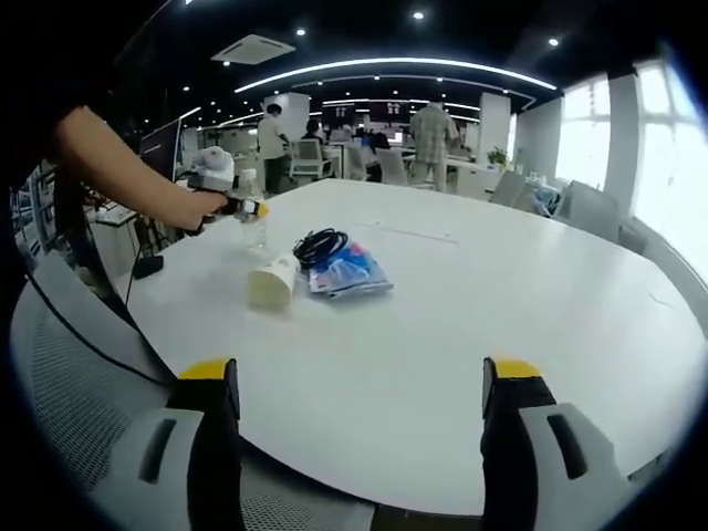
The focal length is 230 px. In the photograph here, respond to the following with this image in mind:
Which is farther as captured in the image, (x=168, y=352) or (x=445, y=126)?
(x=445, y=126)

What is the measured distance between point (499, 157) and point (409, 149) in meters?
1.452

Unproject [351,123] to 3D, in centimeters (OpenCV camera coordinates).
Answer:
(-12.0, -216.3, 322.3)

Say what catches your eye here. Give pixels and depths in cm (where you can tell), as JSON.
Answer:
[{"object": "table", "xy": [498, 321], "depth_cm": 31.7}, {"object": "cable coil", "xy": [319, 246]}, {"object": "bottle", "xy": [257, 230], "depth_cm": 46.8}, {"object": "blue packet", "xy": [349, 272], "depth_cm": 37.2}, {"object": "grey mesh chair", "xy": [77, 387]}, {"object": "paper cup", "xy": [272, 281], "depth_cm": 32.2}]

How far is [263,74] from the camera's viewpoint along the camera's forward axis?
359.9 centimetres

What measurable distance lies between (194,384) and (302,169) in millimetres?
3335

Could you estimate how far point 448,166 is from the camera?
2861 millimetres

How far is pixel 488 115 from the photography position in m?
4.116

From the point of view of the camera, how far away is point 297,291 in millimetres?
381

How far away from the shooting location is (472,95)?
431.1cm

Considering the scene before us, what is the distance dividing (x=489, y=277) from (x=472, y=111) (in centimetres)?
616.8

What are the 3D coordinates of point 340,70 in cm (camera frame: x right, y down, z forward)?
(-41.9, -427.9, 394.4)

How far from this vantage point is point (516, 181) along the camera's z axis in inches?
48.03

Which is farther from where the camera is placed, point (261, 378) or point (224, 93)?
point (224, 93)

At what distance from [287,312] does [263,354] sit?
0.277 feet

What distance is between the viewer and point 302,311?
1.114ft

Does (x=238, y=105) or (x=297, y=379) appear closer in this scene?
(x=297, y=379)

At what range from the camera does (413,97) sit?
15.878ft
